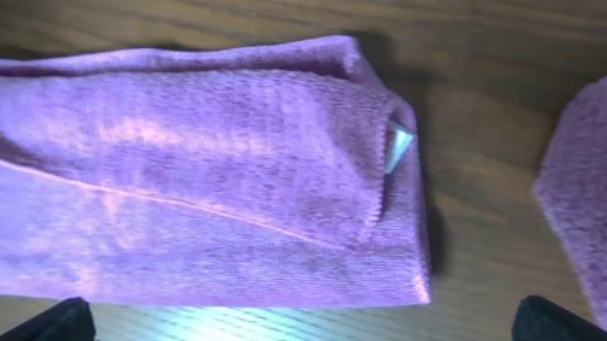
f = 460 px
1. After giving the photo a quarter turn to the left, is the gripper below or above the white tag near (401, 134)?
below
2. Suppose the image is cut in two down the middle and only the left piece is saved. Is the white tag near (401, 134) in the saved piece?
no
